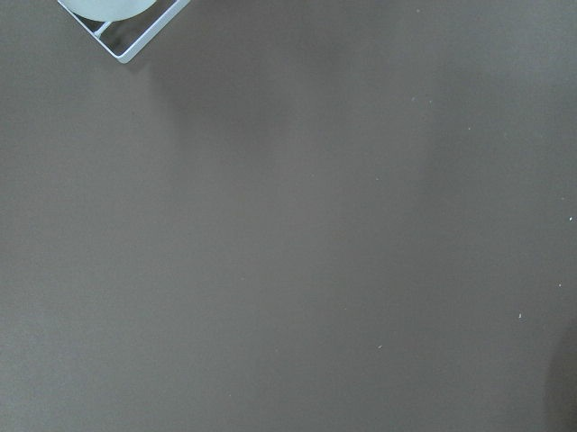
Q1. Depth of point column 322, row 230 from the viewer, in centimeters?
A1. It's 35.4 centimeters away.

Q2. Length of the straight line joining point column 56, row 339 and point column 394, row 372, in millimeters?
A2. Just about 285 millimeters.

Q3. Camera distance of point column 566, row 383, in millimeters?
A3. Close to 381 millimeters.

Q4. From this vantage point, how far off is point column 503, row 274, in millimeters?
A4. Looks like 369 millimeters.

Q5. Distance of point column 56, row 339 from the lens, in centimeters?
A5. 34.1 centimeters from the camera.

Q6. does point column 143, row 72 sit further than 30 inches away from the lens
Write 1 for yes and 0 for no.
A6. 0

